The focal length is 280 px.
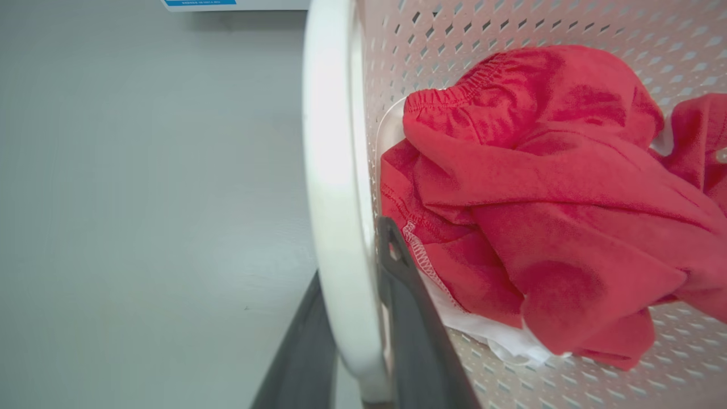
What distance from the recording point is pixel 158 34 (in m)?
0.216

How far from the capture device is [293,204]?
0.228m

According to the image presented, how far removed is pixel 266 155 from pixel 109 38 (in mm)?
162

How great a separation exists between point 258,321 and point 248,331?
0.036 feet

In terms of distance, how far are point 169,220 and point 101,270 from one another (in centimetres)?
6.5

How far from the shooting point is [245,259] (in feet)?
0.731

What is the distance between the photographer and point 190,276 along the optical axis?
21.7cm

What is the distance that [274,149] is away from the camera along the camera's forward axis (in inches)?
8.98

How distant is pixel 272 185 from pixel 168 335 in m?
0.143

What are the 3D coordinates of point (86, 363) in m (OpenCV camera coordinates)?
(-0.217, 0.114, 0.202)

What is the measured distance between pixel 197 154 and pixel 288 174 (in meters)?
0.075

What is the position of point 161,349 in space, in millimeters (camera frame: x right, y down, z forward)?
(-159, 103, 209)

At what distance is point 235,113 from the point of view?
0.225 m

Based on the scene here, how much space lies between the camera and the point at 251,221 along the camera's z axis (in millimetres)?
225

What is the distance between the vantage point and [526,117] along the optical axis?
0.160m

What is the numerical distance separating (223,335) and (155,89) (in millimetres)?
205

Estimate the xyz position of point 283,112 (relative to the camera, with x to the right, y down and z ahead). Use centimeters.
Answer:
(-6.8, -8.8, 22.8)

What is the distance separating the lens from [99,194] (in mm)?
212
